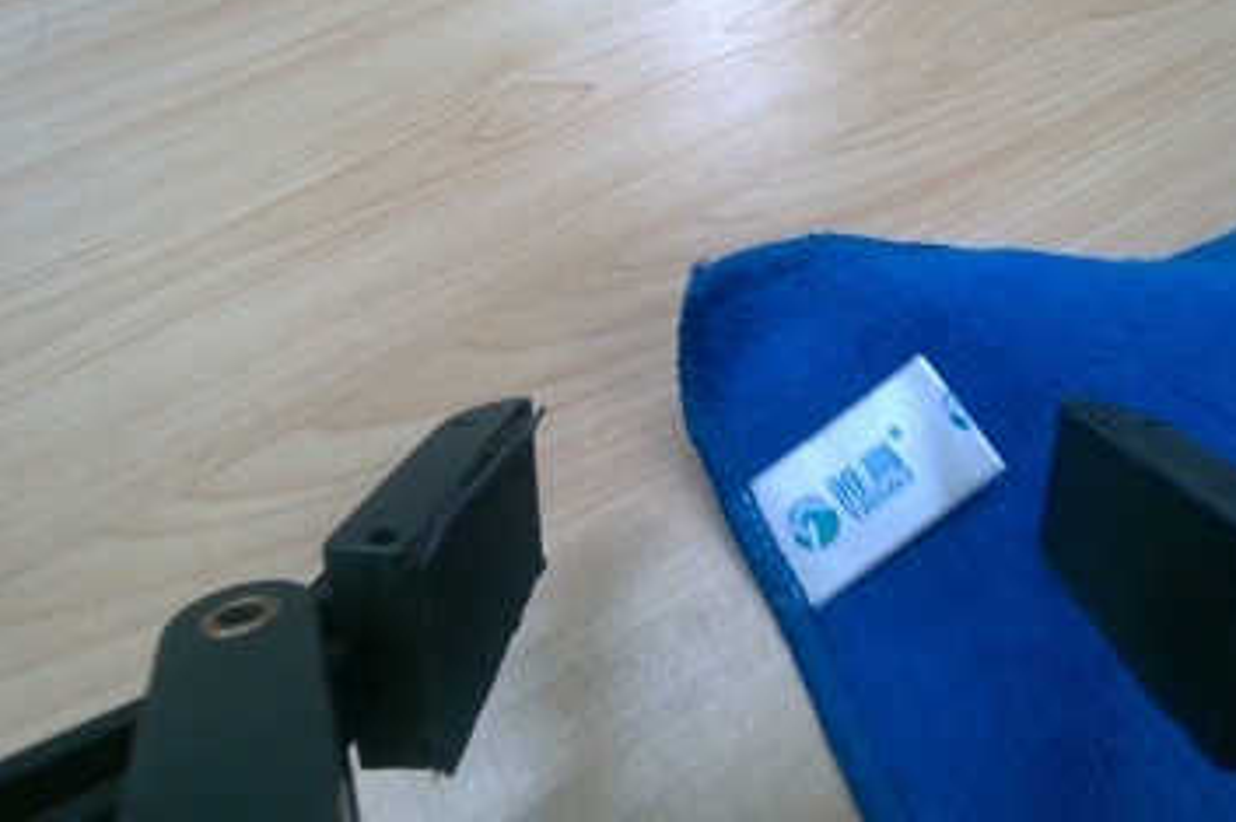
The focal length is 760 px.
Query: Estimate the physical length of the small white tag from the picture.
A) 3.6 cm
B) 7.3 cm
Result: A
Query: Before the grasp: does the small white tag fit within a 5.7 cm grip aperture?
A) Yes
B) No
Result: A
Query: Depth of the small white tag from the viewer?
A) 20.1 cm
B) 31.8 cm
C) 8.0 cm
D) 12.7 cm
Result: D
